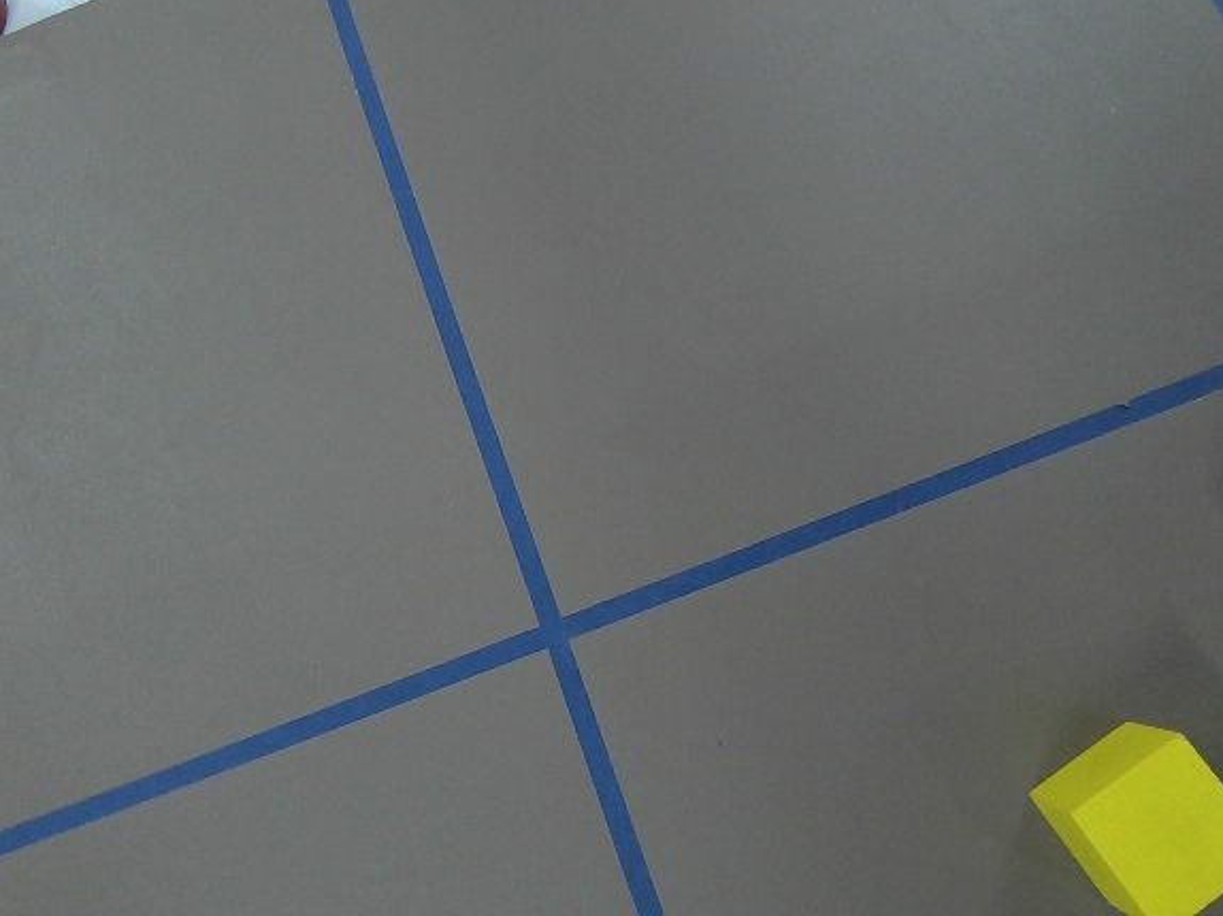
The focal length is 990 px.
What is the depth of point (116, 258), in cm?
49.7
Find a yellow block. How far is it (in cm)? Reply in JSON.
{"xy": [1160, 836], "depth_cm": 34.8}
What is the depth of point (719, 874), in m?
0.407
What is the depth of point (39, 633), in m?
0.457
